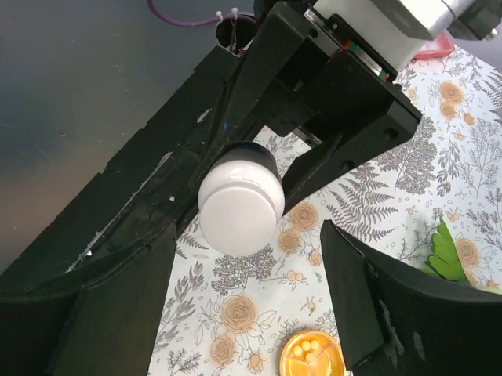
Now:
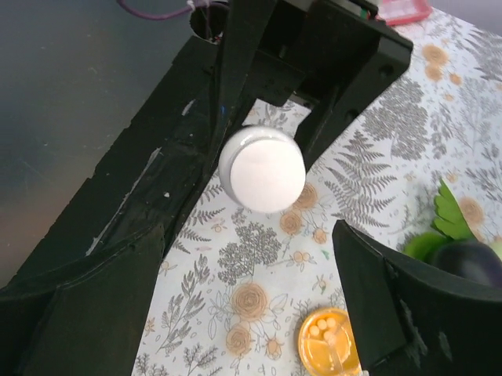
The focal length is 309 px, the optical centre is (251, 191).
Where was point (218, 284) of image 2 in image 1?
[210, 293]
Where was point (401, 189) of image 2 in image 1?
[401, 221]
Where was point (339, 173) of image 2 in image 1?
[342, 198]
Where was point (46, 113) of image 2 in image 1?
[67, 104]
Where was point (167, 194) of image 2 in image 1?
[172, 198]
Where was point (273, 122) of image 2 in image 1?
[283, 143]
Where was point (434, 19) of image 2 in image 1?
[456, 58]
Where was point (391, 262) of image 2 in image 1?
on the gripper
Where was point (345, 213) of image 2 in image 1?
hidden
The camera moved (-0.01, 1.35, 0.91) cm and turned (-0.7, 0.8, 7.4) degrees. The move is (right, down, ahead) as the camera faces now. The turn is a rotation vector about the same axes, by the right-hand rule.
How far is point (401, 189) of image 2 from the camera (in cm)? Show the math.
Match in image 1: (401, 221)
Lens distortion: small
Without the rotation = (401, 221) rotated by (0.7, -0.8, -7.4) degrees = (398, 198)
Shift in y = 198 − 189 = 9 px, too small to triangulate
Estimated depth ≈ 42.0 cm
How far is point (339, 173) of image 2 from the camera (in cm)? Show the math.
Match in image 1: (342, 198)
Lens distortion: small
Without the rotation = (342, 198) rotated by (0.7, -0.8, -7.4) degrees = (337, 183)
Shift in y = 183 − 173 = 10 px
Pixels from centre = 183 − 191 = -8 px
Depth = (focal length × move down − pixels from centre × move ahead) ÷ shift = (309 × 1.35 − (-8) × 0.91) ÷ 10 = (417.15 − (-7.28)) ÷ 10 = 424.43 ÷ 10 = 42.4 cm
